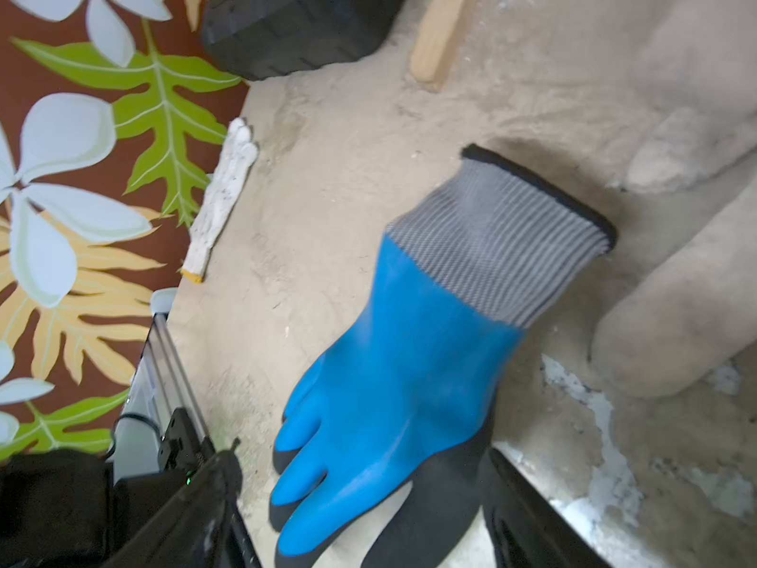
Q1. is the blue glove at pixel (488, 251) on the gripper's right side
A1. yes

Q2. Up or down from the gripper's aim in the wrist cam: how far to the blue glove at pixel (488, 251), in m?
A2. up: 0.040 m

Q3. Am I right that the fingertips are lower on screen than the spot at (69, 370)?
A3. yes

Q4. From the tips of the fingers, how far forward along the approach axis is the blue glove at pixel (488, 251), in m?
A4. 0.062 m

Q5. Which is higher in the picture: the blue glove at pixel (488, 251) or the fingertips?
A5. the blue glove at pixel (488, 251)

